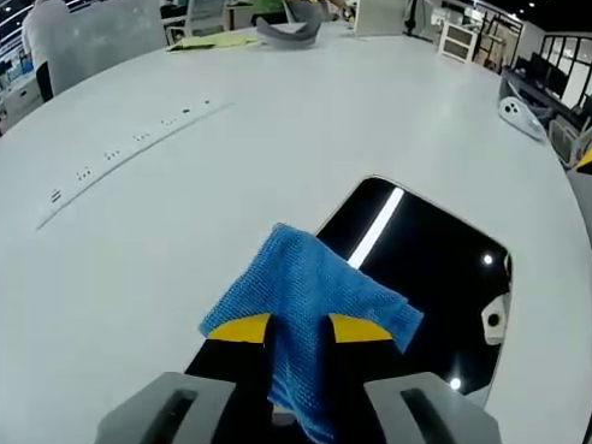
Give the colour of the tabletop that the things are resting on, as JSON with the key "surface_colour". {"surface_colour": "white"}
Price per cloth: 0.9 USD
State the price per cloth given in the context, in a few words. 0.9 USD
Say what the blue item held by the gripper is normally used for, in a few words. Wiping or cleaning surfaces
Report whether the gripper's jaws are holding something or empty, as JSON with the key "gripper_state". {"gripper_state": "holding something"}
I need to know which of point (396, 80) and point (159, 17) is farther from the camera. point (159, 17)
